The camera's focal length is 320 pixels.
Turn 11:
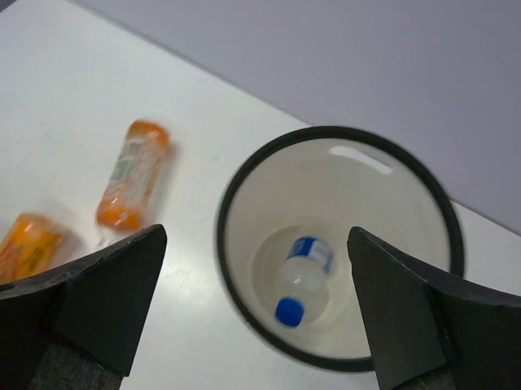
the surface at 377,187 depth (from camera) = 11.7 inches
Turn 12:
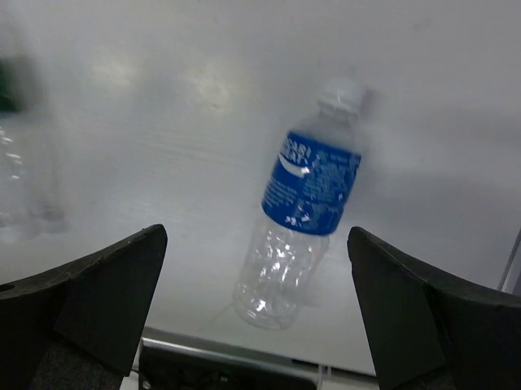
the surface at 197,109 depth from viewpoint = 11.4 inches
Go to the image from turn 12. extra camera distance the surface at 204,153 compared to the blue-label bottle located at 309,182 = 2.7 inches
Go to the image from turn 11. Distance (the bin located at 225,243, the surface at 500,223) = 19.0 inches
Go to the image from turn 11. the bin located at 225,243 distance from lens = 9.6 inches
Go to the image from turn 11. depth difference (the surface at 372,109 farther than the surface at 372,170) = 7.0 inches
